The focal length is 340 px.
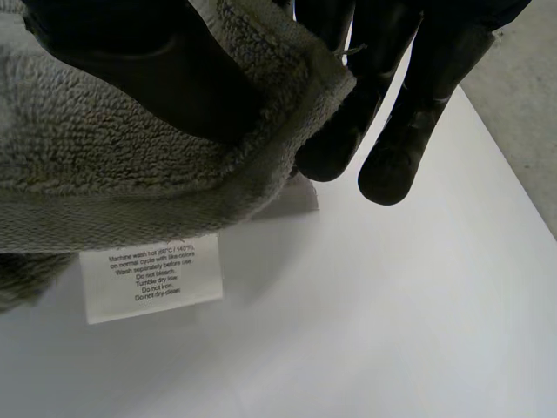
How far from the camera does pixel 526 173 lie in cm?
51.5

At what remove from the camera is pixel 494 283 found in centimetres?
38.3

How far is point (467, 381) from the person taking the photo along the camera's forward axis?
0.987ft

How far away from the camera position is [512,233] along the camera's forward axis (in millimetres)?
448

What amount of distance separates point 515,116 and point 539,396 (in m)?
0.374

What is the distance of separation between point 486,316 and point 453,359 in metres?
0.080

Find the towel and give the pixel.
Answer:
(86, 158)

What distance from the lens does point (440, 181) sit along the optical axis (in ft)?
1.316

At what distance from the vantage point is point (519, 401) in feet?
1.084

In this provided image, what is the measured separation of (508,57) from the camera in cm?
49.0

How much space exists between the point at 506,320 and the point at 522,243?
5.44 inches

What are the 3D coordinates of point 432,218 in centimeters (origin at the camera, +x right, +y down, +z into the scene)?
(16.8, 1.3, 36.5)

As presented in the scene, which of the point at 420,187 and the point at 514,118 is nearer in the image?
the point at 420,187

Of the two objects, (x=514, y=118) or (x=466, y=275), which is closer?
(x=466, y=275)

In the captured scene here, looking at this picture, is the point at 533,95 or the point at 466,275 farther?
the point at 533,95

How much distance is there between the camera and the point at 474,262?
37.5 cm

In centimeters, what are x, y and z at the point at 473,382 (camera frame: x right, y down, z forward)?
(17.7, 15.8, 30.4)

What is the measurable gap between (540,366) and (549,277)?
0.461 feet
